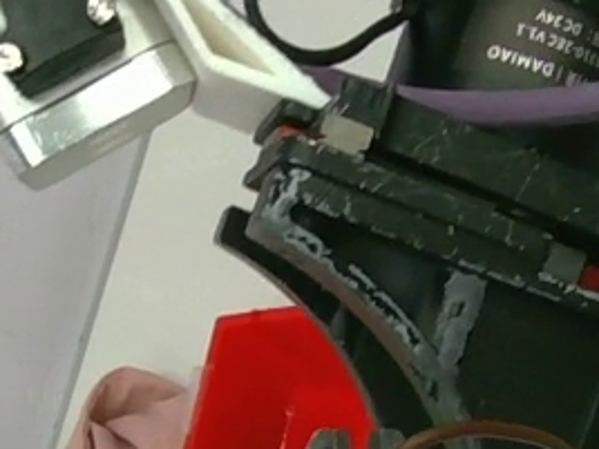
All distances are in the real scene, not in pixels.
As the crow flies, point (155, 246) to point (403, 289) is 0.680m.
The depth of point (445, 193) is 0.169m.
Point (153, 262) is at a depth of 0.831m.
